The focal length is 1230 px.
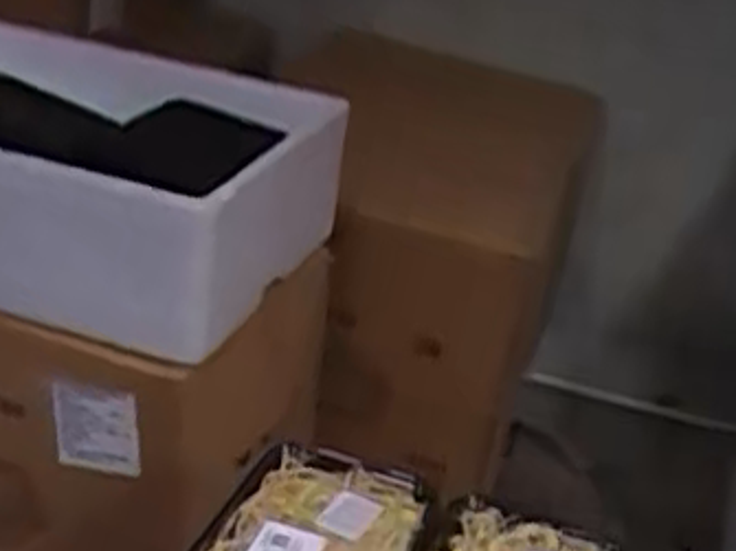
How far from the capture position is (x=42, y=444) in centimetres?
133.1

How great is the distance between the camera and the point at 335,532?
753 mm

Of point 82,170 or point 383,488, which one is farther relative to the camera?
point 82,170

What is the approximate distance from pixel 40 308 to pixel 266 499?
604 millimetres

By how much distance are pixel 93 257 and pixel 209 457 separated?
0.25 m

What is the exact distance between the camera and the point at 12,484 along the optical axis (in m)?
1.37

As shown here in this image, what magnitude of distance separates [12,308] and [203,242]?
0.25 metres

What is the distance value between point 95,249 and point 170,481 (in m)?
0.26

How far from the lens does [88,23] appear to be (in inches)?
71.60

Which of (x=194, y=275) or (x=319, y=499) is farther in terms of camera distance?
(x=194, y=275)

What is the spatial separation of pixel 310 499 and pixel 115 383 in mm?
553

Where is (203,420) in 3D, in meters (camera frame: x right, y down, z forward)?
(-0.177, 0.156, 1.307)

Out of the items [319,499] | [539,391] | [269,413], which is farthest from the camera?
[539,391]

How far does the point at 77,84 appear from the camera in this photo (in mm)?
1493

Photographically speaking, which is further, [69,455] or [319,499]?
[69,455]

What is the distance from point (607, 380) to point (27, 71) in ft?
5.58

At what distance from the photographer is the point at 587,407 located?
103.19 inches

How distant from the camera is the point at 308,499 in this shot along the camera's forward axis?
30.93 inches

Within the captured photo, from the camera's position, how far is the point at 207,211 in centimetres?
122.3

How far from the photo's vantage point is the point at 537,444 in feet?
7.93

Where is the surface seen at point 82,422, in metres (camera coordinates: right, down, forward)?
(-0.306, 0.157, 1.298)

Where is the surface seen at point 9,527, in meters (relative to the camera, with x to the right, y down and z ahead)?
(-0.413, 0.291, 1.391)

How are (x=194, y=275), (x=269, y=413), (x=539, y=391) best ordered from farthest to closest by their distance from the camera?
(x=539, y=391) → (x=269, y=413) → (x=194, y=275)
